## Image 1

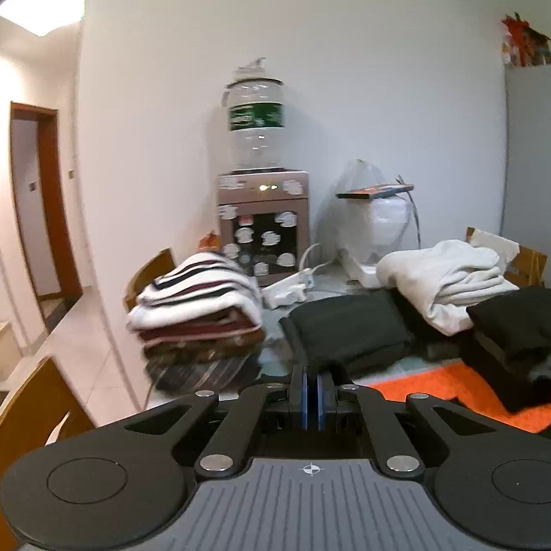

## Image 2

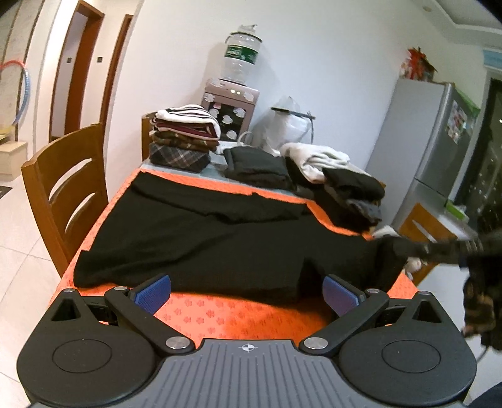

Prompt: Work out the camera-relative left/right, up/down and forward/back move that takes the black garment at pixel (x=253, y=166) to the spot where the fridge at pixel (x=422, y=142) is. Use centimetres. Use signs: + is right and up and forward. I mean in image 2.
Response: 112.5, 32.4, 38.0

